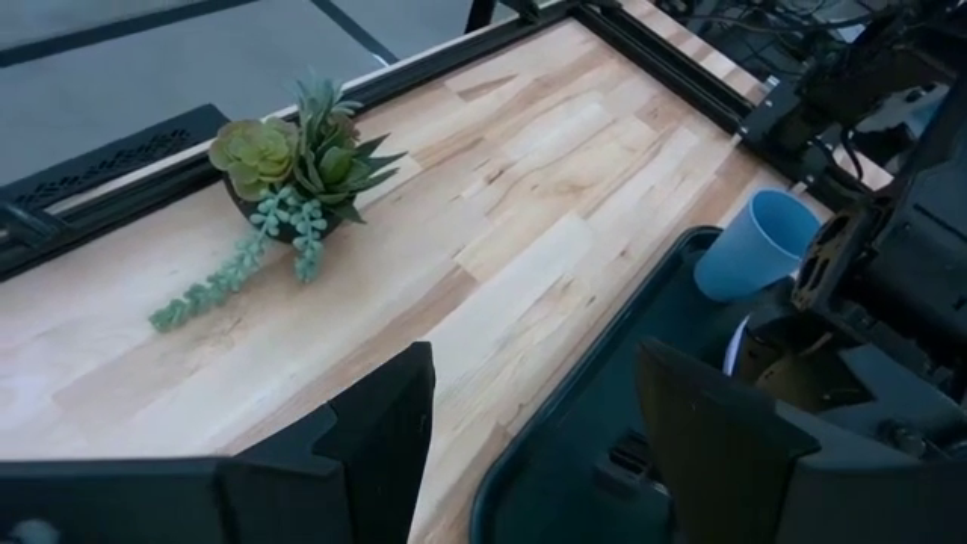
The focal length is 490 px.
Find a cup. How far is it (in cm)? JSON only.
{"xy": [753, 256], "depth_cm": 44.9}
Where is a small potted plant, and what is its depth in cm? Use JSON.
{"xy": [299, 166], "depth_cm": 35.3}
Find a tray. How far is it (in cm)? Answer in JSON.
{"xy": [541, 503], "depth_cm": 36.1}
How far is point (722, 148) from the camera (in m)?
0.676
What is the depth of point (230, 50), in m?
1.706
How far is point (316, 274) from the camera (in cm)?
40.9
